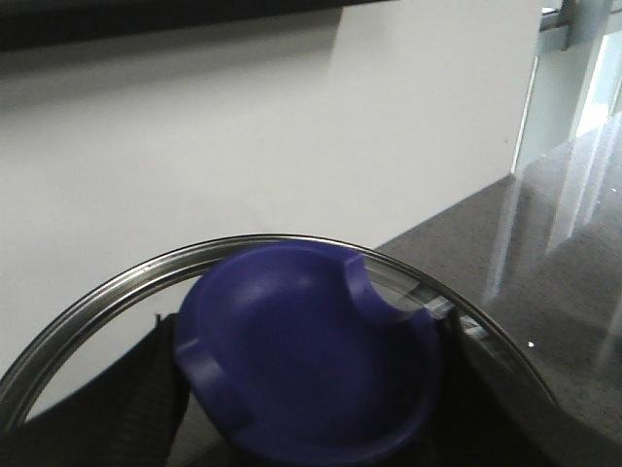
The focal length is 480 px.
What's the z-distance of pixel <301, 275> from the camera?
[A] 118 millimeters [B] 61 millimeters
[A] 118 millimeters
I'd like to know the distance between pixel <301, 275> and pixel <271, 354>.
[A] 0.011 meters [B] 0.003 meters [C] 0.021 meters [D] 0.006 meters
[C] 0.021 meters
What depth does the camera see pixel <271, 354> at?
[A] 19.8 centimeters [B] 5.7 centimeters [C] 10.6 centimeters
[C] 10.6 centimeters
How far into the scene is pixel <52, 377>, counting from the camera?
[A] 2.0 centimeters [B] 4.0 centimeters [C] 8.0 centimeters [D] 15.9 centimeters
[D] 15.9 centimeters
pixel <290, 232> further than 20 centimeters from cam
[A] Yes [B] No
[A] Yes
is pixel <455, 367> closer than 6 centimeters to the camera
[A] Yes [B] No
[B] No
